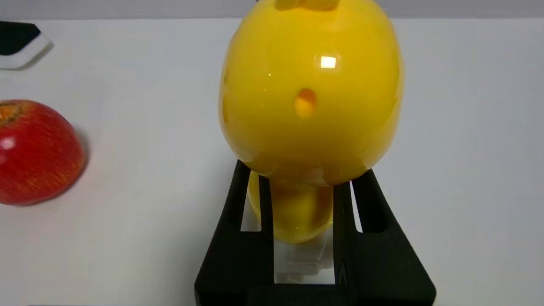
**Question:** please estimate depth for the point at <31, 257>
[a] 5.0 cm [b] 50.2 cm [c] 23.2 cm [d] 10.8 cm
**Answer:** [c] 23.2 cm

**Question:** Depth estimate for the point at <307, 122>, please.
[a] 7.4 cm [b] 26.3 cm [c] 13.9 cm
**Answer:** [a] 7.4 cm

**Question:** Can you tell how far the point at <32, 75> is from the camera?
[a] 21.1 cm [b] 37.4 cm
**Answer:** [b] 37.4 cm

